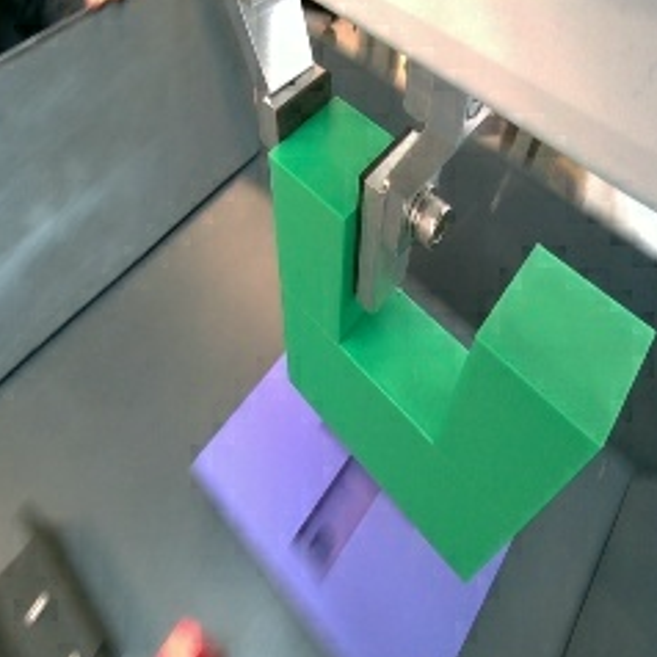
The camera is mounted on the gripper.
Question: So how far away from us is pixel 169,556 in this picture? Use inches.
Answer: 15.1 inches.

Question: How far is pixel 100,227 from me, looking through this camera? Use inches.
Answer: It's about 19.7 inches away.

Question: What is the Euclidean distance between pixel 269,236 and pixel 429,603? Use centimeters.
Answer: Roughly 36.5 centimeters.

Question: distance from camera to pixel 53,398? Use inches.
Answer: 17.6 inches, roughly.

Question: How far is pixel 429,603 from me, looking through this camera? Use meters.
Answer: The depth is 0.324 meters.

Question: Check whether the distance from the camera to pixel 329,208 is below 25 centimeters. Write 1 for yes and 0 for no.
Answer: 1

